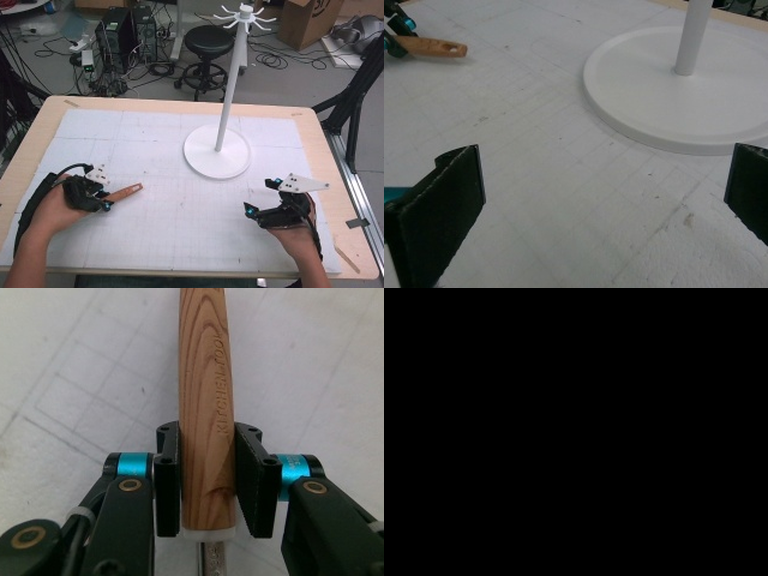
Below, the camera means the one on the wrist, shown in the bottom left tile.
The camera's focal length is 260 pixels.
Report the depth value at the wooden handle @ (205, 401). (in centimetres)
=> 8.4 centimetres.
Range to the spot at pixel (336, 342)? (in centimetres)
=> 12.9 centimetres.
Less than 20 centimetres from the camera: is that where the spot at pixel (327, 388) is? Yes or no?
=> Yes.
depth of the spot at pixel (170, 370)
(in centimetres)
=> 12.6 centimetres.
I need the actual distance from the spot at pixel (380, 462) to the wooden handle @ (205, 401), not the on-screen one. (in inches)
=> 3.5 inches.
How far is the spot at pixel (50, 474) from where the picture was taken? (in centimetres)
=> 11.7 centimetres.
